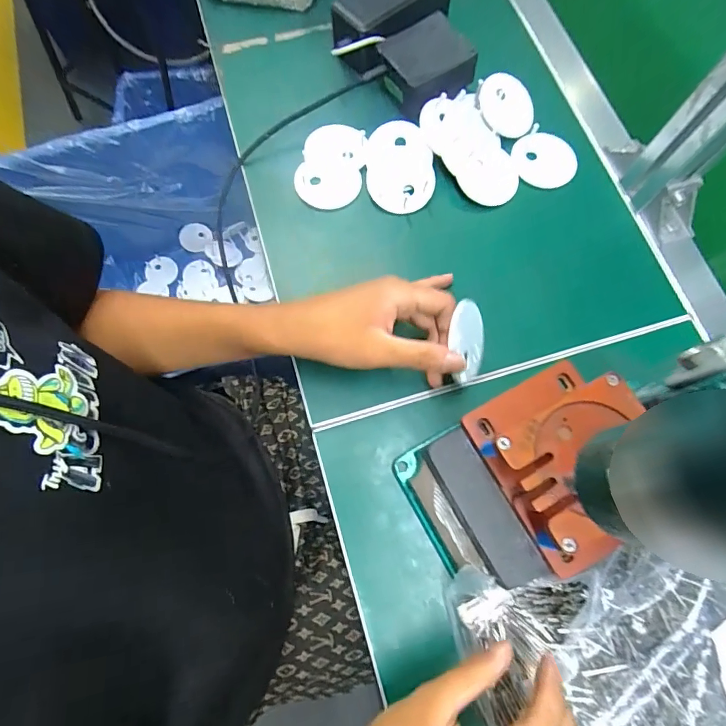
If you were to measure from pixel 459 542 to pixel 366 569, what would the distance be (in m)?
0.07

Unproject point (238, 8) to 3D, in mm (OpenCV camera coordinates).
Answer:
(-140, -398, 483)

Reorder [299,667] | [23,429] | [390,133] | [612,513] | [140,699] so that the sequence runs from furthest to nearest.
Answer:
1. [299,667]
2. [390,133]
3. [140,699]
4. [23,429]
5. [612,513]

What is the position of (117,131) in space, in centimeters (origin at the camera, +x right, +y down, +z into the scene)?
(-35.9, -33.9, 62.9)

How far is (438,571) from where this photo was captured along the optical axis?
319 millimetres

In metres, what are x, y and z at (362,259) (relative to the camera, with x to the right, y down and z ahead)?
(0.000, -0.099, 0.413)

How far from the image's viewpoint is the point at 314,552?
1.653ft

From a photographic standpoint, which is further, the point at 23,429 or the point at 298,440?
the point at 298,440

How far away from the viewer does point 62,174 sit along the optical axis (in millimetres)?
658

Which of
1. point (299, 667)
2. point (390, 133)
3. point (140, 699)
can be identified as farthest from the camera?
point (299, 667)

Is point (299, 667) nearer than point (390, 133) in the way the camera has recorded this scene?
No

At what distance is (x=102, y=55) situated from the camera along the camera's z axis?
3.279 ft

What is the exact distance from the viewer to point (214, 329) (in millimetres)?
330

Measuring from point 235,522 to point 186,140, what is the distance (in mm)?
605

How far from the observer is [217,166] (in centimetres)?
72.2

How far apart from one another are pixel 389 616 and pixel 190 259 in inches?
31.49

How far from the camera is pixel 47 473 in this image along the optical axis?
0.667 feet

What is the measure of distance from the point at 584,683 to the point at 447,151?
0.43 metres

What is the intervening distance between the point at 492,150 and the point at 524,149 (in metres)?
0.04

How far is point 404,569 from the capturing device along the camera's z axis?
12.64 inches

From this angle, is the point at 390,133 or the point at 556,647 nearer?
the point at 556,647

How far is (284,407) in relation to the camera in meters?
0.52

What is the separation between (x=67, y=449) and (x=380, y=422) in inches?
8.37
